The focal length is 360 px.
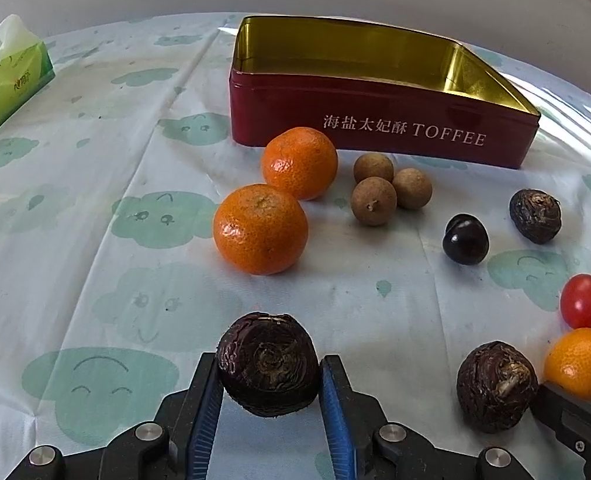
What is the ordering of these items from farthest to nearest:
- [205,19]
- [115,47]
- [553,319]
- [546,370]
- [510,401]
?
[205,19], [115,47], [553,319], [546,370], [510,401]

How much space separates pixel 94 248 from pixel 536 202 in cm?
25.7

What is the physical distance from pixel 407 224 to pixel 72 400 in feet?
0.607

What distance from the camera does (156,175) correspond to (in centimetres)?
20.7

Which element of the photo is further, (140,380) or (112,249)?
(112,249)

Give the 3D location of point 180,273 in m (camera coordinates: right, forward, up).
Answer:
(-0.053, 0.160, -0.015)

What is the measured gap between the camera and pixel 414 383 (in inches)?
5.22

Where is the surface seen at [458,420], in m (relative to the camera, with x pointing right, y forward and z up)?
(0.067, 0.122, -0.071)

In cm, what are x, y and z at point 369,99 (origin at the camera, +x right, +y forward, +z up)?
(4.6, 20.8, 8.7)

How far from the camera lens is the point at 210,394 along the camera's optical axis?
9.4 cm

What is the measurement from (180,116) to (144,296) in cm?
16.2

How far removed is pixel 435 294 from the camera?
16.3 cm

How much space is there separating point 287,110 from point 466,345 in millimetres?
164

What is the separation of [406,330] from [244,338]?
0.077m

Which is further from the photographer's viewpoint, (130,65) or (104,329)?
(130,65)

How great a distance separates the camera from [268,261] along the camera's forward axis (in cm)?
14.9

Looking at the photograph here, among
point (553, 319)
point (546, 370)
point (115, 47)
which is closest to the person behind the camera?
point (546, 370)

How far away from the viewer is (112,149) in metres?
0.224

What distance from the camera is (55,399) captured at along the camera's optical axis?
112 millimetres

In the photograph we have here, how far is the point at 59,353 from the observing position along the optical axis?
126 mm

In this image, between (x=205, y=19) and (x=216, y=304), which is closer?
(x=216, y=304)

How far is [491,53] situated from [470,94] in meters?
0.269

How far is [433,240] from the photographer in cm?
18.7
